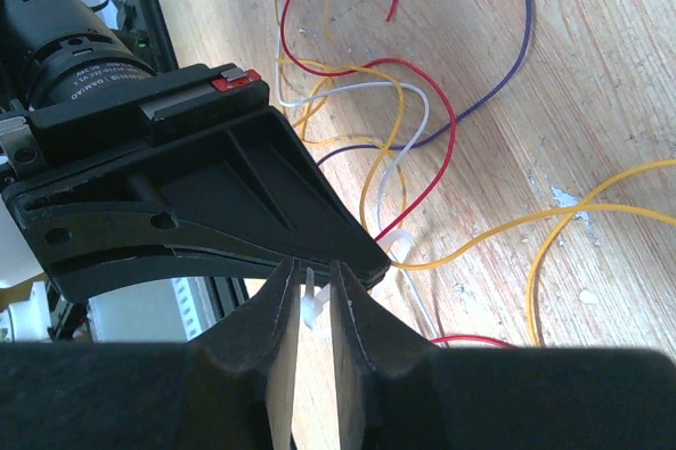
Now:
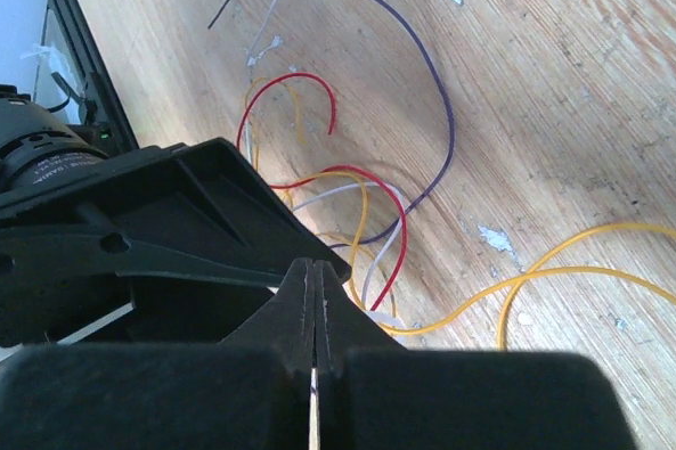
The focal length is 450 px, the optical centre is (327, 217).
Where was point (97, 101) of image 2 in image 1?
[137, 7]
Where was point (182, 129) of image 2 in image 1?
[225, 45]
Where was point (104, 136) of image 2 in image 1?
[141, 45]
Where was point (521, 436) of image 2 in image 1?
on the gripper
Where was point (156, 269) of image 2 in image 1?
moved
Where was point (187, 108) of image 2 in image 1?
[233, 23]
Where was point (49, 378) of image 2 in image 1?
on the gripper
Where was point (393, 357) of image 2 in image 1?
on the gripper
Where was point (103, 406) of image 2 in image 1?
on the gripper
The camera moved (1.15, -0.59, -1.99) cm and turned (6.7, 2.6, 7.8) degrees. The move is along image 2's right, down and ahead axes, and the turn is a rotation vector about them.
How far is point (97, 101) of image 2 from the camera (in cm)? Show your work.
In image 1: (137, 7)
Lens distortion: small
With the camera's turn undone = (137, 7) rotated by (-6.7, -2.6, -7.8) degrees = (98, 92)
Disparity in y = 92 - 101 = -9 px, too small to triangulate
Depth by eye ≈ 49.4 cm
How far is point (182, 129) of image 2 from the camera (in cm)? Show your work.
In image 1: (225, 45)
Lens distortion: small
With the camera's turn undone = (225, 45) rotated by (-6.7, -2.6, -7.8) degrees = (189, 117)
Disparity in y = 117 - 129 = -12 px
Pixels from centre = 117 - 217 = -100 px
Depth = (focal length · move down - pixels from centre · move ahead) / disparity = (450 · (-0.59) - (-100) · (-1.99)) / (-12) = (-265.5 - 199) / (-12) = -464.5 / (-12) = 38.7 cm
